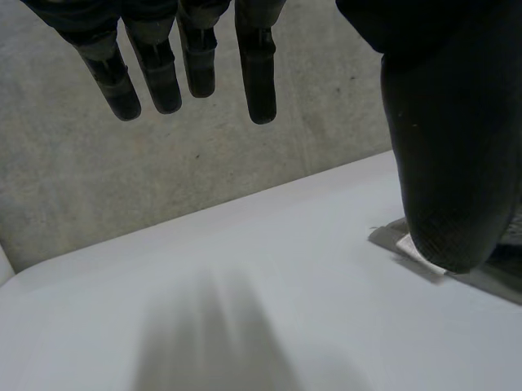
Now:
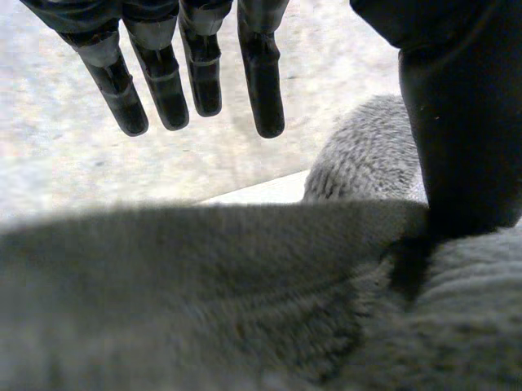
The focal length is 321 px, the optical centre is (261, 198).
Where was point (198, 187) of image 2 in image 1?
[274, 174]
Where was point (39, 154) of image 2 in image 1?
[153, 149]
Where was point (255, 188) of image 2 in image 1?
[321, 175]
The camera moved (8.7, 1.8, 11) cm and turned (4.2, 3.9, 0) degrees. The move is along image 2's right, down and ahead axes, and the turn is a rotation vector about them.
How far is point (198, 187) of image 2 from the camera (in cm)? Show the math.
In image 1: (274, 174)
Lens distortion: small
With the camera's turn undone = (274, 174) rotated by (-4.2, -3.9, 0) degrees = (252, 198)
Disparity in x = 252 − 198 = 54 px
Pixels from centre = 252 − 261 = -9 px
Depth = (focal length × move right − pixels from centre × move ahead) / disparity = (321 × 8.7 − (-9) × 11) / 54 = (2792.7 − (-99)) / 54 = 2891.7 / 54 = 53.5 cm
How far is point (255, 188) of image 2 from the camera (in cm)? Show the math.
In image 1: (321, 175)
Lens distortion: small
With the camera's turn undone = (321, 175) rotated by (-4.2, -3.9, 0) degrees = (299, 199)
Disparity in x = 299 − 255 = 44 px
Pixels from centre = 299 − 261 = 38 px
Depth = (focal length × move right − pixels from centre × move ahead) / disparity = (321 × 8.7 − 38 × 11) / 44 = (2792.7 − 418) / 44 = 2374.7 / 44 = 54.0 cm
